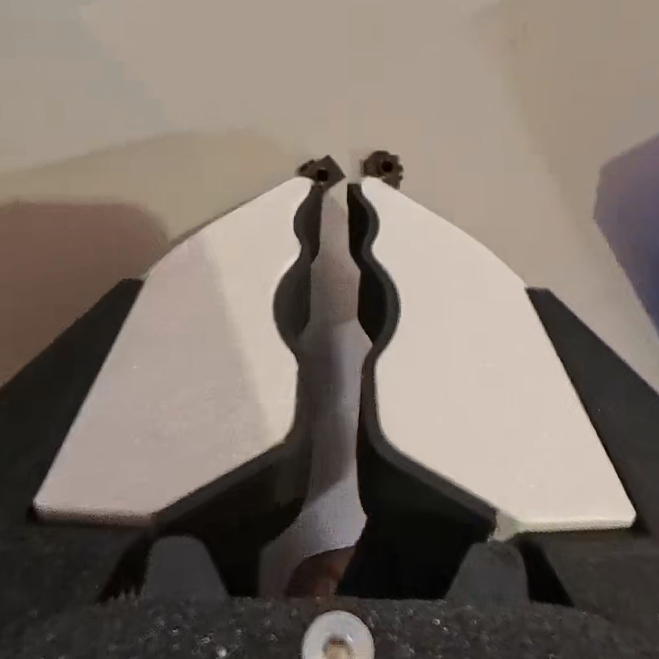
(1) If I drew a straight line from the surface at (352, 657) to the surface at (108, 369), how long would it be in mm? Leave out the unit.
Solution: 46
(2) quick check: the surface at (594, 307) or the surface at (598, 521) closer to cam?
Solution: surface at (598, 521)
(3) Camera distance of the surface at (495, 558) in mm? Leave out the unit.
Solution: 65
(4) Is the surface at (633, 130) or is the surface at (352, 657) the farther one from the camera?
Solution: surface at (633, 130)
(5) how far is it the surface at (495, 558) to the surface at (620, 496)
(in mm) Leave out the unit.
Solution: 17
